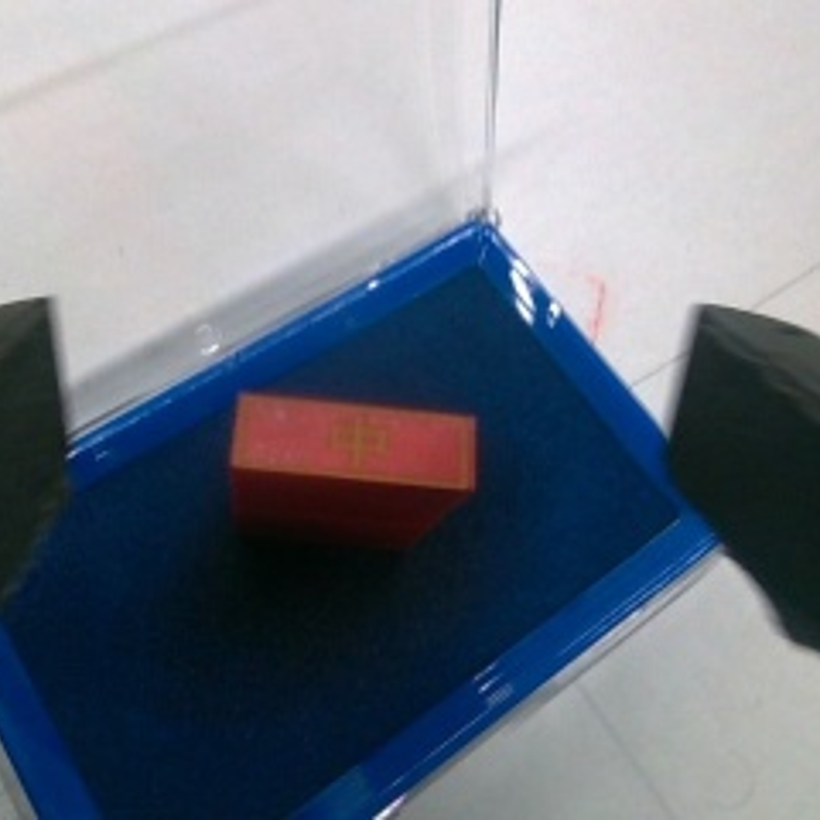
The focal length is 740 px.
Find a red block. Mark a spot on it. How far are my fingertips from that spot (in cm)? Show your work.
Where the fingertips would meet: pixel (350, 378), depth ≈ 10.8 cm
Red block: pixel (357, 466), depth ≈ 10.4 cm
Forward = object depth − fingertip depth = 10.4 − 10.8 = -0.4 cm
Right of the fingertips ≈ 0.1 cm
Down from the fingertips ≈ 1.2 cm
Total distance = √(forward² + right² + down²) = √((-0.4)² + 0.1² + 1.2²) = 1.3 cm
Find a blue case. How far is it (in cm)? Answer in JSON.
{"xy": [620, 592], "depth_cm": 13.6}
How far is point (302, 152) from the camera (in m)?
0.187
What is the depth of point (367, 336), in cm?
15.2
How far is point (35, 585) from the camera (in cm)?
13.0
